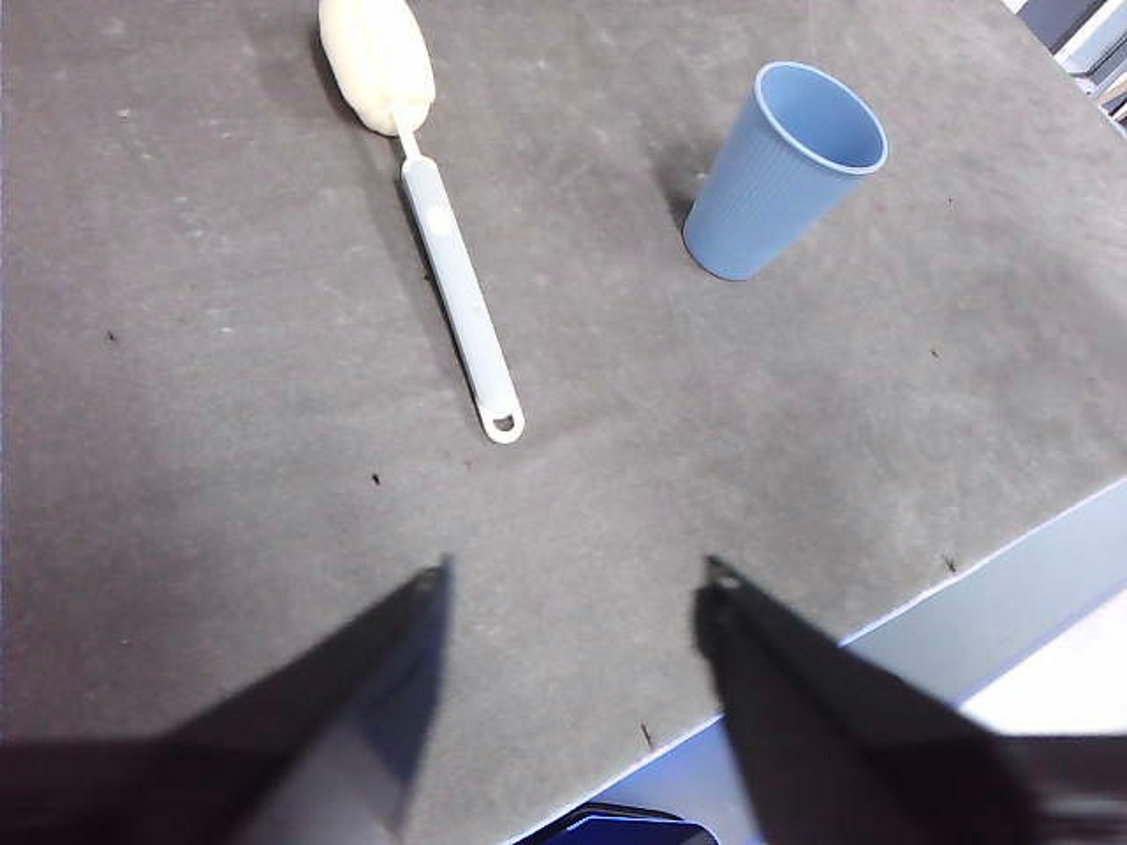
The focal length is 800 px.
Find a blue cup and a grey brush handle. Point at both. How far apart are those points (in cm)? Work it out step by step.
Blue cup: at (807, 157), depth ≈ 41.1 cm
Grey brush handle: at (495, 395), depth ≈ 37.7 cm
Gap in the image plane ≈ 19.9 cm
Depth gap = 41.1 - 37.7 = 3.4 cm
Straight-line distance = √(gap in the image plane² + depth gap²) = √(19.9² + 3.4²) = 20.2 cm
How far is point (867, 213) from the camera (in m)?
0.598
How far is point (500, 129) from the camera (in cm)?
48.9
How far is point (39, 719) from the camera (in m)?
0.260
